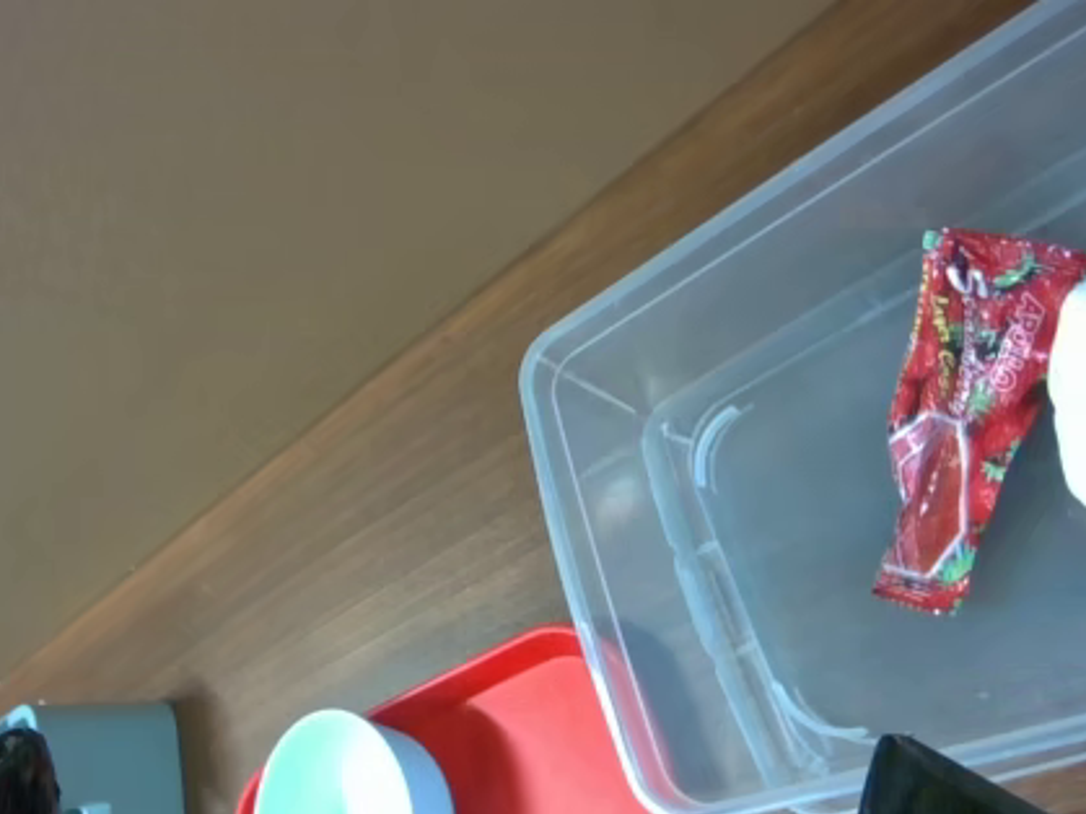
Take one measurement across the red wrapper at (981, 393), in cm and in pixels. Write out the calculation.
True size ≈ 13.4 cm
Edge pixels: (937, 610), (1014, 239)
Size in pixels = √((1014 - 937)² + (610 - 239)²) = 379 px
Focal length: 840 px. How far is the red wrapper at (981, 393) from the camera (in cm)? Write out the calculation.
Depth = focal length × true size / size in pixels = 840 × 13.4 / 379 = 29.7 cm
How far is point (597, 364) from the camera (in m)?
0.34
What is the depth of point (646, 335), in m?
0.33
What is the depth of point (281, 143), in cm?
38.6
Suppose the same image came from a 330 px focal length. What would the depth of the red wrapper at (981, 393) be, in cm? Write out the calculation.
Depth = focal length × true size / size in pixels = 330 × 13.4 / 379 = 11.7 cm
